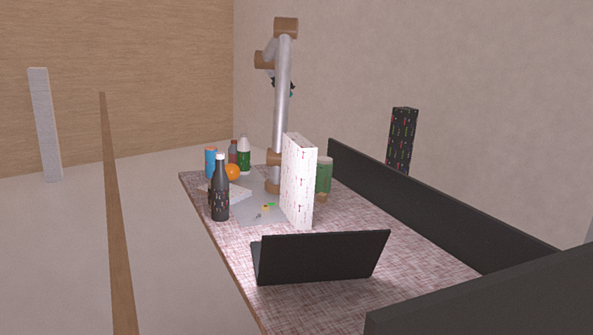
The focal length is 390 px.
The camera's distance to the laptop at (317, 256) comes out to 92 cm.
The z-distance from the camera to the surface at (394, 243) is 121 cm.
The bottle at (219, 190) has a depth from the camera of 124 cm.
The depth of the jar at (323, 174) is 152 cm.
